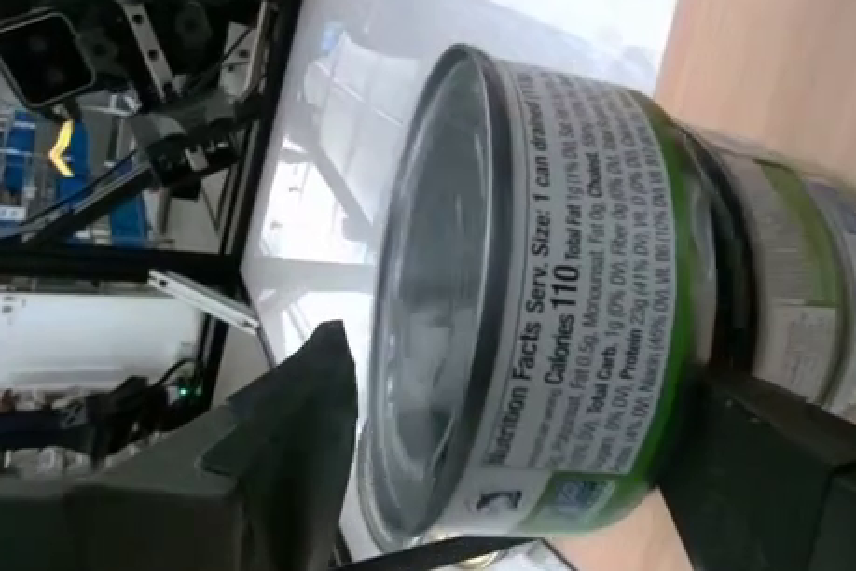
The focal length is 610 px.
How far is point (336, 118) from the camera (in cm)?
55.0
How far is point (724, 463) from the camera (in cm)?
7.9
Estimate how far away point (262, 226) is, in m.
0.713
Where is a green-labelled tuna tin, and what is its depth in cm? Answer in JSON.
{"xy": [547, 295], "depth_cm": 8.2}
